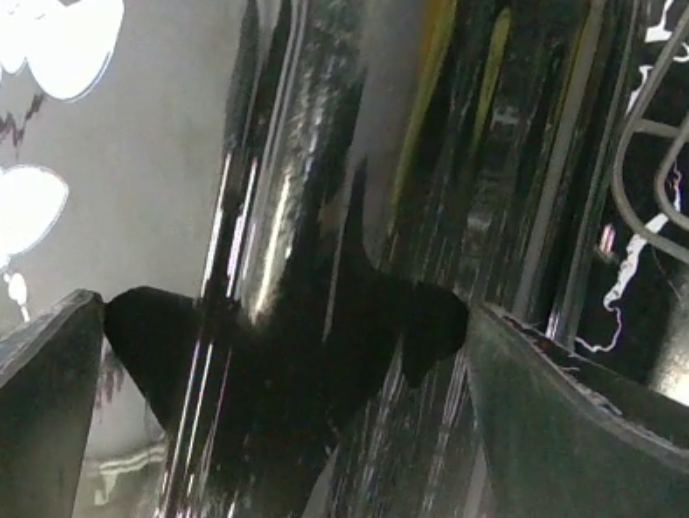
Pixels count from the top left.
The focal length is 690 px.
Along the viewing direction, how far away is the surface at <436, 335> in millimeters? Roughly is fine.
About 133 millimetres.
Along the viewing direction, how far away is the surface at <408, 27> in millimeters? Roughly is fine.
About 113 millimetres.
Along the viewing direction, how far away is the surface at <359, 189> in millimeters? Roughly is fine.
About 117 millimetres.
